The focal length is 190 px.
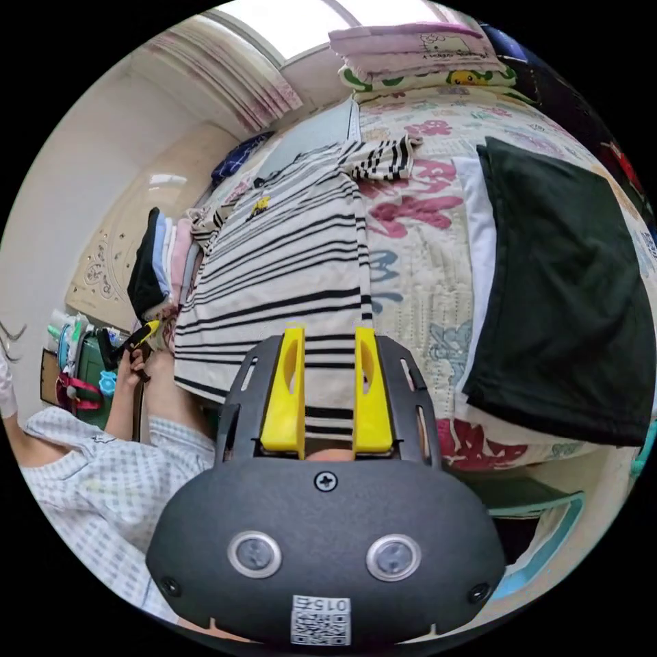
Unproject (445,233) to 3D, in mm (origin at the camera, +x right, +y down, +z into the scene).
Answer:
(153, -133, 211)

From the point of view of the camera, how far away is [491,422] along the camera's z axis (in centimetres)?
12.4

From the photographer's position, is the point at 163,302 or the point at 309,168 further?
the point at 163,302

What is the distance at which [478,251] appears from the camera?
0.558ft

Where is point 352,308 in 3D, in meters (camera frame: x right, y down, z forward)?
(0.028, -0.031, 0.233)

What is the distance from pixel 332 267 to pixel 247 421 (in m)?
0.238

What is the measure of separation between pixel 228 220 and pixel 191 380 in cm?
51.8

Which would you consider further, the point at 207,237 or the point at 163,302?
the point at 207,237

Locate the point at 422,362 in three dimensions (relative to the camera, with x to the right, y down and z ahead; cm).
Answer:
(9.8, 3.0, 18.9)

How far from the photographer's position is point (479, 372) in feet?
0.416

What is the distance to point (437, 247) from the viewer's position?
0.690ft

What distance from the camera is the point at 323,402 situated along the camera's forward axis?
0.215 meters

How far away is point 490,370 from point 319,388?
177 millimetres

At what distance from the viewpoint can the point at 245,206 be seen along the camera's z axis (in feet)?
1.661

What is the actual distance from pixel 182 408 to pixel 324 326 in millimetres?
559

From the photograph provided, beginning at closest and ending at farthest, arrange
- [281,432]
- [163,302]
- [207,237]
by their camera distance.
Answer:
[281,432] < [163,302] < [207,237]

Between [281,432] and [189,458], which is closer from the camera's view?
[281,432]

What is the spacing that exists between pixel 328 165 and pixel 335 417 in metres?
0.494

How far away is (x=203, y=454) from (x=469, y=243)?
2.374 feet

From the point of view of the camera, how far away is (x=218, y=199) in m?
0.814

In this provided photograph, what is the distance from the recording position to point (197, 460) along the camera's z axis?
14.80 inches

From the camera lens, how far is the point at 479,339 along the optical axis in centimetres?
13.8

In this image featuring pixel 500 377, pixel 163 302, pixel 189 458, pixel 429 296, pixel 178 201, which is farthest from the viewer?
pixel 178 201
